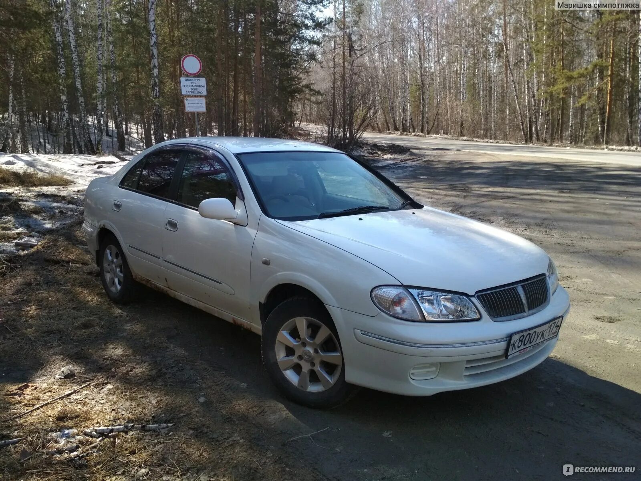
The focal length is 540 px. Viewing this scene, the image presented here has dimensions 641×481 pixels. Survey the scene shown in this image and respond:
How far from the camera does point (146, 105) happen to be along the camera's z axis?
2881 cm

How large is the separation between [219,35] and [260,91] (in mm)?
7130

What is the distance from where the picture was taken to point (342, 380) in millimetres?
3129

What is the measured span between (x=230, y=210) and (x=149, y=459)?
1652mm

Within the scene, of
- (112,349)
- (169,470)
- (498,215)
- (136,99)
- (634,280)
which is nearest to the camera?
(169,470)

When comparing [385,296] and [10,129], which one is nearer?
[385,296]

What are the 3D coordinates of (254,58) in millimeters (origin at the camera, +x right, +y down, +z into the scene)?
(-2849, -7902, 23484)

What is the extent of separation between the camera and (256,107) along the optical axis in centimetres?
2116

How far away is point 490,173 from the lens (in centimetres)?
1511

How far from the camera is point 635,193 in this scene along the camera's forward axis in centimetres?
1096

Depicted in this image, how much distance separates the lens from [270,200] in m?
3.86

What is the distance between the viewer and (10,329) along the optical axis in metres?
4.52

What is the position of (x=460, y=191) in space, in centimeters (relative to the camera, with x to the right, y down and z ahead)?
(315, -110, 1215)

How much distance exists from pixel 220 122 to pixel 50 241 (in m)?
17.9

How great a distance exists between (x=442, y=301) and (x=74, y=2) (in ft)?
169

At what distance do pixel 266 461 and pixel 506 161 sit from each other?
16910mm

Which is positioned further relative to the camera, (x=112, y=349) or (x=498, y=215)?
(x=498, y=215)

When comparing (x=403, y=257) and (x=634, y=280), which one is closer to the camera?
(x=403, y=257)

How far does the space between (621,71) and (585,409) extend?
36.3 metres

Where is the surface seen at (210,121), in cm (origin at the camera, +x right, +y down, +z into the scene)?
(-574, -618, 2808)

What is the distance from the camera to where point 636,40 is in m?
27.0

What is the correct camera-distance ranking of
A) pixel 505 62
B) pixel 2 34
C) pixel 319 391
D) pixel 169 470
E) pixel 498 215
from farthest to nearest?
pixel 505 62 → pixel 2 34 → pixel 498 215 → pixel 319 391 → pixel 169 470

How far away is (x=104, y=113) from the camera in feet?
133
